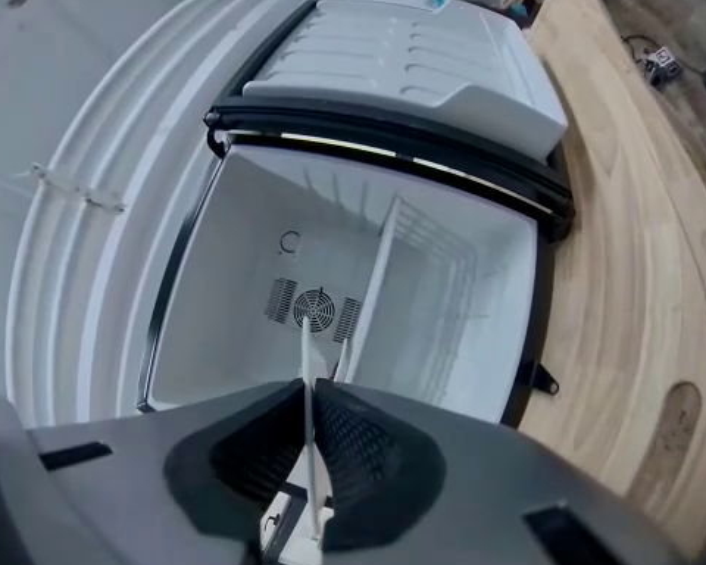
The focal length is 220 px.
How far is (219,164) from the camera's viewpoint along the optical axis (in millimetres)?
245

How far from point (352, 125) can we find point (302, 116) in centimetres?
5.6

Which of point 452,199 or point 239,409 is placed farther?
point 452,199

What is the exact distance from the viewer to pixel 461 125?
19.5 centimetres

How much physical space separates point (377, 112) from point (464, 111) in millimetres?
88

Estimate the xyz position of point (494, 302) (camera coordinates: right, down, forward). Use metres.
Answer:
(0.197, 0.028, 0.292)

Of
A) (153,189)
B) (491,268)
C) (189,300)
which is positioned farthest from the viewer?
(153,189)

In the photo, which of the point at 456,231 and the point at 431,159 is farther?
the point at 456,231

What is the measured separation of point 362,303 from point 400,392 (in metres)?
0.188

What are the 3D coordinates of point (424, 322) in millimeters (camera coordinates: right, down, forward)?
(138, 78, 429)

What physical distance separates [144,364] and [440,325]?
488mm

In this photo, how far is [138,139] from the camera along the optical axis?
0.564 meters

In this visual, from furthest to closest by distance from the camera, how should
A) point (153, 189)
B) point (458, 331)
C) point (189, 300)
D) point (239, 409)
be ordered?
point (153, 189), point (458, 331), point (189, 300), point (239, 409)

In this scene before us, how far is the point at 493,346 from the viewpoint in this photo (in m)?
0.268

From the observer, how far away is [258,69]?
0.209m

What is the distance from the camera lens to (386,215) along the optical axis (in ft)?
1.100

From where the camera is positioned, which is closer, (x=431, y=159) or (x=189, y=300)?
(x=431, y=159)

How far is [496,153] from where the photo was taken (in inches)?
7.72

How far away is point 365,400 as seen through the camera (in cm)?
8.6

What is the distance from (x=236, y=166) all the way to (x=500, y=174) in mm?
328

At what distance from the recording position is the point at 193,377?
0.274 metres

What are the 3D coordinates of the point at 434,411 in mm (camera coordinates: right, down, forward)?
(32, 49, 79)

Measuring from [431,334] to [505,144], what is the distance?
1.095 feet
